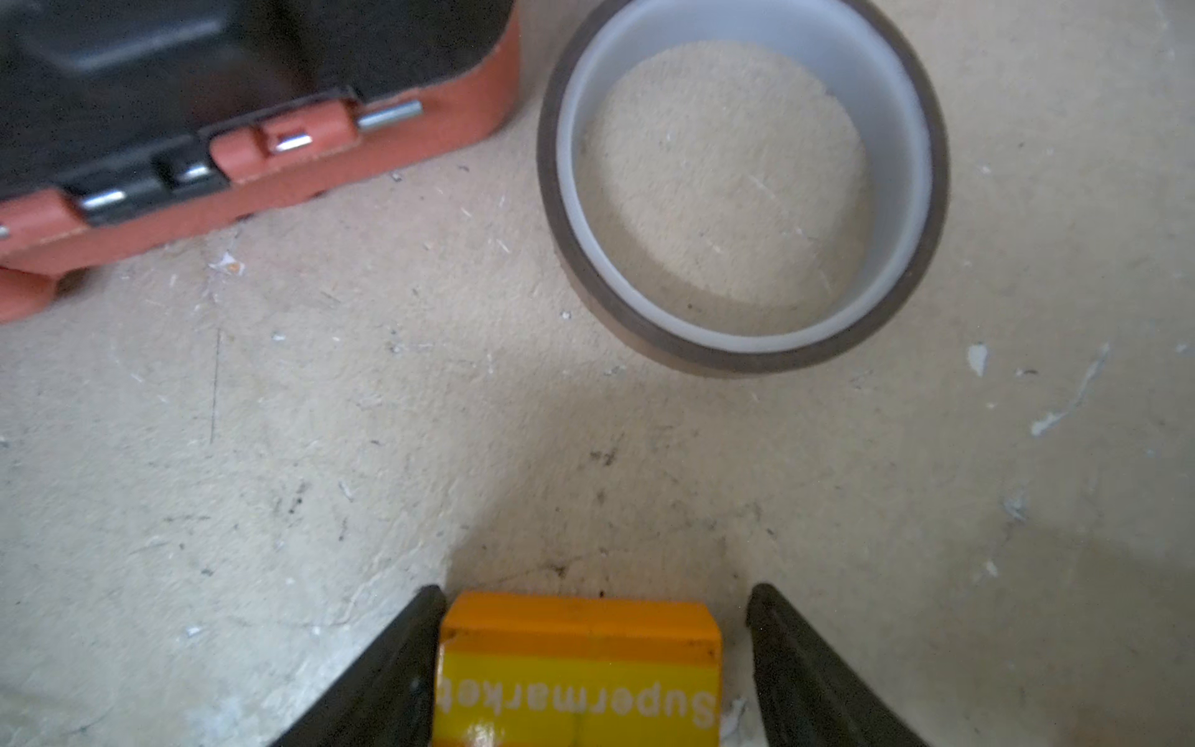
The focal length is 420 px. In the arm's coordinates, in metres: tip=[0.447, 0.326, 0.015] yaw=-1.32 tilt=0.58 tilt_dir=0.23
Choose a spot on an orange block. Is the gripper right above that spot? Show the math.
Orange block: at (554, 673)
Going straight down, the gripper lands at: (591, 611)
Error right in the picture: about -0.007 m
Error up in the picture: about -0.002 m
Picture right, in the arm's axes = (cos(yaw), sin(yaw)) = (cos(-1.32), sin(-1.32)) = (0.248, -0.969)
Picture up, in the arm's axes = (-sin(yaw), cos(yaw)) = (0.969, 0.248)
Move = error right * picture right + error up * picture up = -0.007 * (0.248, -0.969) + (-0.002) * (0.969, 0.248) = (-0.004, 0.006) m
Target = tip + move = (0.447, 0.326) + (-0.004, 0.006) = (0.443, 0.332) m
Length of the move = sqrt((-0.004)^2 + 0.006^2) = 0.007 m
Lined up (within 0.02 m)? 0.007 < 0.02, so yes
